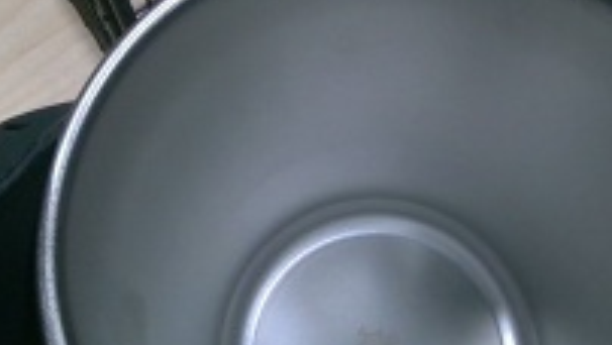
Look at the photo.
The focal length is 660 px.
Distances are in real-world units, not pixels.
Length of the straight line joining pixel (7, 83) and pixel (83, 43)?
Just about 2.6 centimetres.
How far are pixel (62, 65) and pixel (86, 28) from each other?
It's about 1.6 centimetres.
Let me know the depth of pixel (7, 83).
Maybe 21.1 centimetres.
I'd like the distance from the camera to pixel (62, 65).
The camera is 21.3 centimetres from pixel (62, 65).
Quick one: depth of pixel (86, 28)?
The camera is 22.0 centimetres from pixel (86, 28).
How far off is pixel (83, 43) from whoever took this picture?
Looks like 21.7 centimetres.
